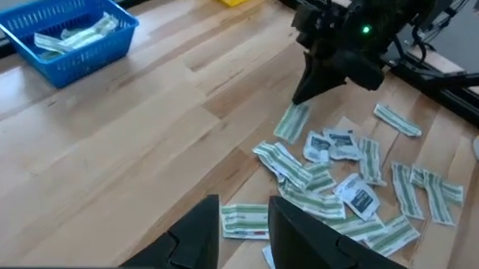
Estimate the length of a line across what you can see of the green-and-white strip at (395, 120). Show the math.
Physical span ~ 8.9 cm
Endpoints: (375, 108), (419, 135)
Span in the image = sqrt((419 - 375)**2 + (135 - 108)**2) = 52 px
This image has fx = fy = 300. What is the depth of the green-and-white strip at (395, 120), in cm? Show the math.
Distance from the camera = focal length * physical span / span in the image = 300 * 8.9 / 52 = 51.3 cm
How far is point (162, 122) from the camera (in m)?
0.413
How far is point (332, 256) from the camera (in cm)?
6.3
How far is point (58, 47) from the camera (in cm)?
39.8
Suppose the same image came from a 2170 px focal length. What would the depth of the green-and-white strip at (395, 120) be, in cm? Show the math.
Distance from the camera = focal length * physical span / span in the image = 2170 * 8.9 / 52 = 371.4 cm
